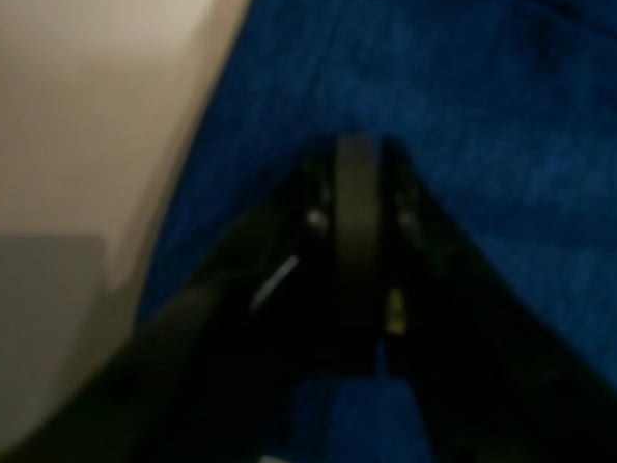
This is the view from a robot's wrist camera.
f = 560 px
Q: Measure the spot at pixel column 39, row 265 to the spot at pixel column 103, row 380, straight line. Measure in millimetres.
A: 63 millimetres
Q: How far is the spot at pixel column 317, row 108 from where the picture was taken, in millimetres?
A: 119 millimetres
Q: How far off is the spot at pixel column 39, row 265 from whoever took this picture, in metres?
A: 0.119 metres
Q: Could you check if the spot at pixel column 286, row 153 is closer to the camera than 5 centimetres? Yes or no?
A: no
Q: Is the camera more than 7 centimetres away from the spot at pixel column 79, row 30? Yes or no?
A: yes
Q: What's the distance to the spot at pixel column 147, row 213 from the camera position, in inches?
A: 4.6 inches
